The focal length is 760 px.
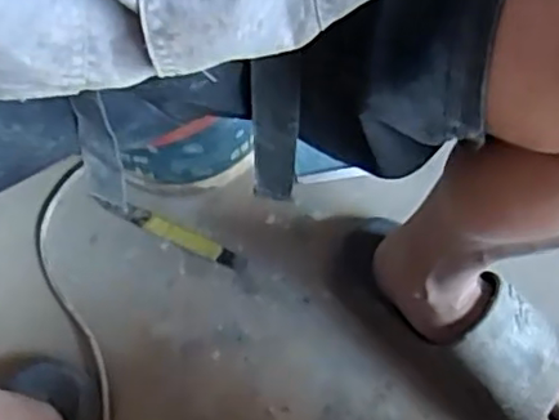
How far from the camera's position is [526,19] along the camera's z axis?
0.974 ft

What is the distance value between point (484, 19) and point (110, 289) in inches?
19.65

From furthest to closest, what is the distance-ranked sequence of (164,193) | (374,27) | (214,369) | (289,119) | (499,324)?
(164,193) > (214,369) > (499,324) > (289,119) > (374,27)

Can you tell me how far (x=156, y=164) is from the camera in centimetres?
70.3

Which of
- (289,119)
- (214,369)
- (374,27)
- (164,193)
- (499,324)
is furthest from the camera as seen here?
(164,193)

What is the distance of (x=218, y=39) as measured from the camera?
30.2 centimetres

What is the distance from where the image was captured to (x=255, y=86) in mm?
464

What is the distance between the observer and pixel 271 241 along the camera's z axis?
0.739 m

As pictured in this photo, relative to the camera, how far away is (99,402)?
0.653 meters

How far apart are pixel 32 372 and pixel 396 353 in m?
0.308

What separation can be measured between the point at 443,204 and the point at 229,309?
0.906 feet

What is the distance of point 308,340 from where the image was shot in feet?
2.272

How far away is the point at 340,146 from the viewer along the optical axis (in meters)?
0.473

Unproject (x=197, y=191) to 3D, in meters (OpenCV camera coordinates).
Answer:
(-0.082, -0.019, 0.761)

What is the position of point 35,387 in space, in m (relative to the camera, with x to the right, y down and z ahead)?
(-0.201, 0.145, 0.645)

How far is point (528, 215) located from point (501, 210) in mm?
21

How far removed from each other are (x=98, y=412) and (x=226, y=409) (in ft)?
0.346

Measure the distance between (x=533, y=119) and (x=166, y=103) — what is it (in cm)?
22.3

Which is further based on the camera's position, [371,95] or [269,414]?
[269,414]

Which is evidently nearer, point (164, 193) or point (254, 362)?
point (254, 362)

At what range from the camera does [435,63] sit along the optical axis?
0.343 metres

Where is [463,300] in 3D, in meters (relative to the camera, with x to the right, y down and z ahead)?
(0.146, 0.072, 0.603)

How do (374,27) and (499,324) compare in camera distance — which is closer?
(374,27)
